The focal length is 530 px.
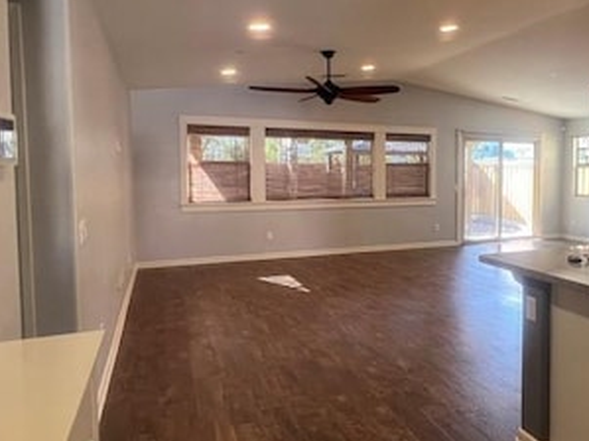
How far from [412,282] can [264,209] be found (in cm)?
289

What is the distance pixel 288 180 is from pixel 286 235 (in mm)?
853

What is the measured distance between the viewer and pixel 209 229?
8.29m

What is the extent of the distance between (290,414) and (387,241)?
5.99 m

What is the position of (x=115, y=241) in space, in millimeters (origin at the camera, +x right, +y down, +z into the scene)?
(-1397, 163, 4930)

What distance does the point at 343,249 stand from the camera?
873 centimetres

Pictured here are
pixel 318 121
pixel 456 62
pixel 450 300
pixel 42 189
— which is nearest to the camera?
pixel 42 189

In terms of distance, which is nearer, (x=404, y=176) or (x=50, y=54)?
(x=50, y=54)

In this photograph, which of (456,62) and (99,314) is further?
(456,62)

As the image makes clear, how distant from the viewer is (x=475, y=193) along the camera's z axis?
945 centimetres

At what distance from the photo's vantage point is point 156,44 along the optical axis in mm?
4964

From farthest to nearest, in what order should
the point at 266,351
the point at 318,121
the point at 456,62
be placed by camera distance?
1. the point at 318,121
2. the point at 456,62
3. the point at 266,351

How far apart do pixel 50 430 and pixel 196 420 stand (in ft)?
7.59

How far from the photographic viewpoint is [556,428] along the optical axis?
7.60 ft

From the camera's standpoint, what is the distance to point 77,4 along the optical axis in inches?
117

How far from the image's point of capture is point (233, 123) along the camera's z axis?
26.9ft

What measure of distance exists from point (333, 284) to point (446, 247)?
10.8ft

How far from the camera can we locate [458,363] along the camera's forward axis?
369cm

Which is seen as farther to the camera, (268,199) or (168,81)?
(268,199)

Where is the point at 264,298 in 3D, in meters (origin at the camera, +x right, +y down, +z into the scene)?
(-0.25, 0.83, 6.02)

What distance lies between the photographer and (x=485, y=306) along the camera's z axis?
5088 millimetres

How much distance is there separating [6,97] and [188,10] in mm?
2505

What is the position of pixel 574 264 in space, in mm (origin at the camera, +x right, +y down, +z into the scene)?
(1291, 210, 2252)
